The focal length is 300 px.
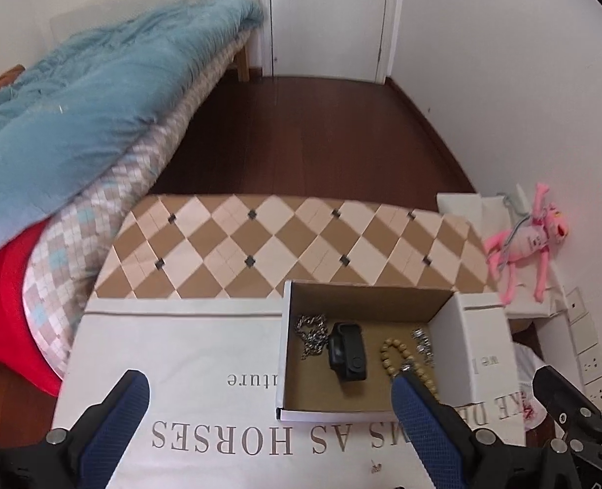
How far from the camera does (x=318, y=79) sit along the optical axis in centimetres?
206.1

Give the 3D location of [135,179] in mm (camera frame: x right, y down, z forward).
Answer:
(-308, -133, 503)

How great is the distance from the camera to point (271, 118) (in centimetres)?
157.1

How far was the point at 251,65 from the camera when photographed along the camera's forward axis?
1978mm

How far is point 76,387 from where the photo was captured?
24.6 cm

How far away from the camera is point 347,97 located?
1850 mm

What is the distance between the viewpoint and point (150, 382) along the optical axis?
267 millimetres

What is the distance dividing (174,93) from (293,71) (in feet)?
5.779

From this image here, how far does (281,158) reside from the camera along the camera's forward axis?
1314 millimetres

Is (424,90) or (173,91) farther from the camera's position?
(424,90)

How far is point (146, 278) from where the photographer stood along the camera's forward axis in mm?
350

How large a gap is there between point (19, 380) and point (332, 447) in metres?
0.993

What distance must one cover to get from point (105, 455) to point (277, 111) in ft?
5.864

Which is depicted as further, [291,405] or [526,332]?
[526,332]

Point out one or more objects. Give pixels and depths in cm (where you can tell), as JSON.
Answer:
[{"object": "silver chain", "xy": [312, 332]}, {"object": "black watch", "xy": [347, 351], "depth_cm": 25.4}, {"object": "cardboard box", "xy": [364, 295], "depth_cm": 29.4}]

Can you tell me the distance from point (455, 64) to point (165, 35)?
125.3 cm

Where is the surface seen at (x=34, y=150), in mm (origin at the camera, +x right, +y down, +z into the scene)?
(-398, -166, 315)
